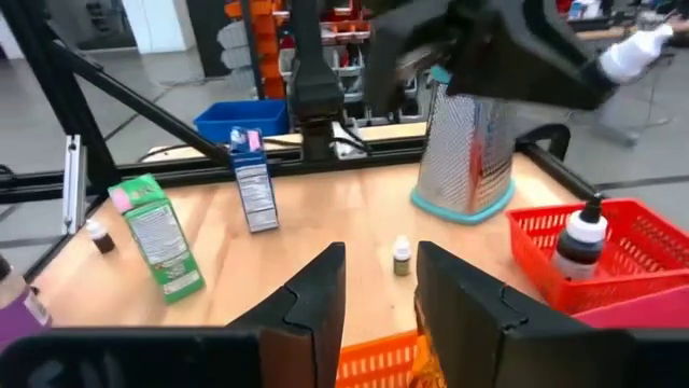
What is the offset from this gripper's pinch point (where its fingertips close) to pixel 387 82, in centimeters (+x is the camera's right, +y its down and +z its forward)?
(1.0, -7.5, 6.6)

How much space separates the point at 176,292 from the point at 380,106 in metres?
0.309

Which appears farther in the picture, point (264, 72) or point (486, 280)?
point (264, 72)

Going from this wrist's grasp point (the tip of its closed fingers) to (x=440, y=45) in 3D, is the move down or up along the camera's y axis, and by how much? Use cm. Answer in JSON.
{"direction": "up", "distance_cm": 10.3}

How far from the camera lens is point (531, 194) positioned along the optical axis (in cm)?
50.6

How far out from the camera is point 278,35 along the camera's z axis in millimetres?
2369

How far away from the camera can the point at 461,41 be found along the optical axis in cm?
19.6

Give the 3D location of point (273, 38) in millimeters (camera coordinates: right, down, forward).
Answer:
(-503, -1084, 2400)

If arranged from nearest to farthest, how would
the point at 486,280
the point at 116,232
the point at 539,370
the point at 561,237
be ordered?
the point at 539,370
the point at 486,280
the point at 561,237
the point at 116,232

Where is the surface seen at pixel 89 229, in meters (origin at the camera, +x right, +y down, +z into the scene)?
(-0.324, 0.043, 0.435)

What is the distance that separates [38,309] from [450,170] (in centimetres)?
45.9

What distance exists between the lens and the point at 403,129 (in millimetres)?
725

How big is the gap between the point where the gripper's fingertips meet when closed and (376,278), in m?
0.289

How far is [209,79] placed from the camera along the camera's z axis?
4080 millimetres

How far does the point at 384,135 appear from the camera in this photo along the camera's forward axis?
71.3 cm

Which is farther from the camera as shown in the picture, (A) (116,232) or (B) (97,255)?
(A) (116,232)

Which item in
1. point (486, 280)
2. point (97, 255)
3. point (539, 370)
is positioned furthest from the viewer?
point (97, 255)

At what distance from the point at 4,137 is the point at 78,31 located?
8.966ft

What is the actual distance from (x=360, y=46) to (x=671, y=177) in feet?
6.372

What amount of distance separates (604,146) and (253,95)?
253.4 centimetres

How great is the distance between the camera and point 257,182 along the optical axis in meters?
0.430

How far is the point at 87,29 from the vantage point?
477.5 cm

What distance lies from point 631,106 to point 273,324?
12.243 ft

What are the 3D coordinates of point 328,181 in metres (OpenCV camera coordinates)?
(-0.029, -0.022, 0.575)

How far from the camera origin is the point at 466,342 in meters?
0.072

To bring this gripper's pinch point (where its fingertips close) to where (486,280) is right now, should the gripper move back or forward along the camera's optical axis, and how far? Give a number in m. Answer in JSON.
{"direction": "back", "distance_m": 0.032}

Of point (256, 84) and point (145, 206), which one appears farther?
point (256, 84)
